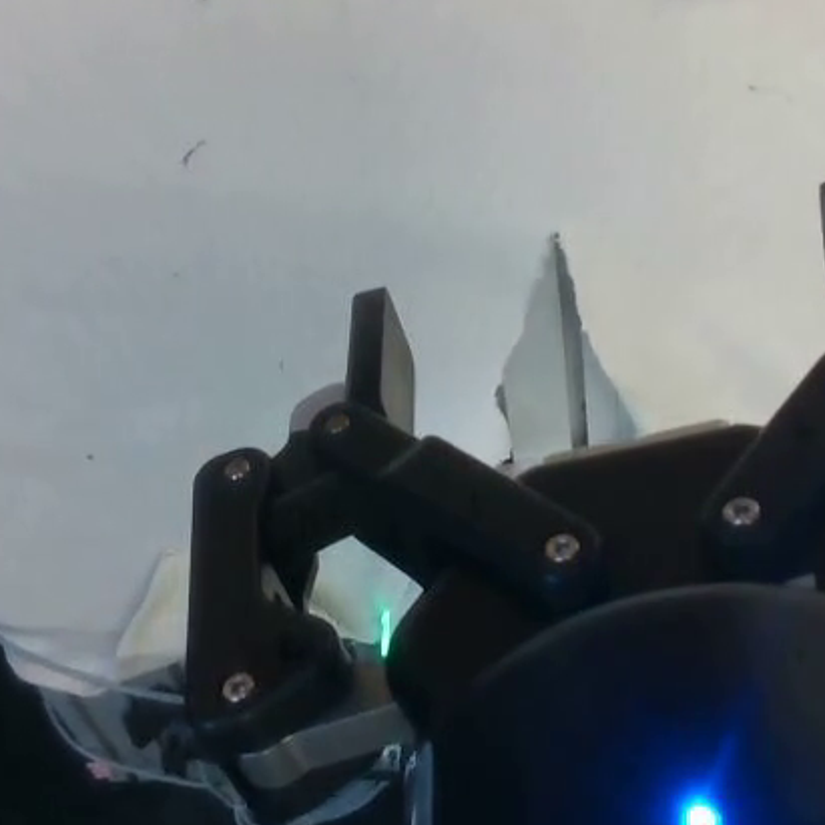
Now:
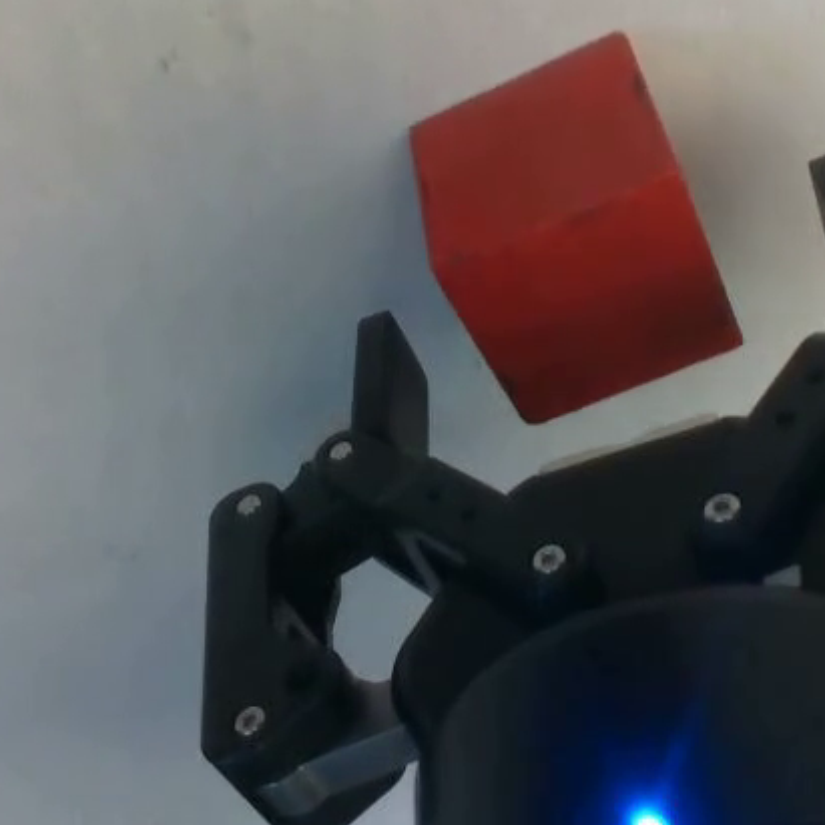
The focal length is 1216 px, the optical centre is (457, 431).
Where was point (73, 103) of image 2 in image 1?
out of view
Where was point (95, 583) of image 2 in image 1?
[330, 106]
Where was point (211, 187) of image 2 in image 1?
out of view
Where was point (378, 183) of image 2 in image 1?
out of view
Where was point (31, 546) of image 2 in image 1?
[300, 58]
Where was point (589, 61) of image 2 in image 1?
out of view
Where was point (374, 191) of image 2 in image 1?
out of view
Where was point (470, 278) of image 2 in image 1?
out of view
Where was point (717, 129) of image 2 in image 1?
out of view
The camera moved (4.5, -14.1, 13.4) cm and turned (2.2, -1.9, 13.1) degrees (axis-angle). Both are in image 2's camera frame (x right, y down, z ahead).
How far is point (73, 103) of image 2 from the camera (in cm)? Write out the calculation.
In image 1: out of view, so can't triangulate
Estimated depth ≈ 24.6 cm
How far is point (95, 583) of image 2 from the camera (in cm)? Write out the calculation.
In image 1: (330, 106)
Lens distortion: small
Without the rotation = (330, 106) rotated by (-2.2, 1.9, -13.1) degrees = (307, 188)
Shift in y = 188 − 583 = -395 px
Pixels from centre = 188 − 431 = -243 px
Depth = (focal length × move down − pixels from centre × move ahead) ÷ shift = (1216 × (-14.1) − (-243) × 13.4) ÷ (-395) = (-17145.6 − (-3256.2)) ÷ (-395) = -13889.4 ÷ (-395) = 35.2 cm
